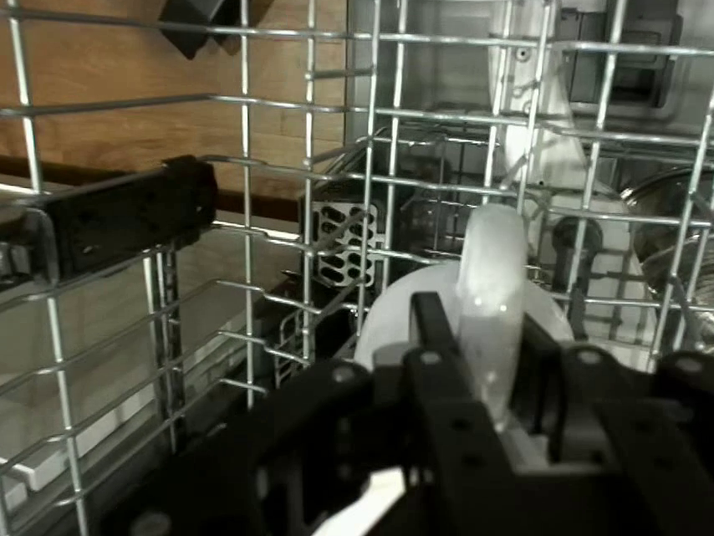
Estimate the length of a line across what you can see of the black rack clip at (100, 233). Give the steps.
Real span ≈ 4.6 cm
Edges: (87, 185), (109, 266)
Span in pixels = √((109 - 87)² + (266 - 185)²) = 84 px
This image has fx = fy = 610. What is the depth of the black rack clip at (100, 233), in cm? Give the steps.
Depth = focal length × real span / span in pixels = 610 × 4.6 / 84 = 33.4 cm
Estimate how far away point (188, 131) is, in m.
1.109
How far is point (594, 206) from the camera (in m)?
0.344
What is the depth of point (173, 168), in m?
0.369
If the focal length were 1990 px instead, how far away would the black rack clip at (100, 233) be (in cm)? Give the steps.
Depth = focal length × real span / span in pixels = 1990 × 4.6 / 84 = 109.0 cm
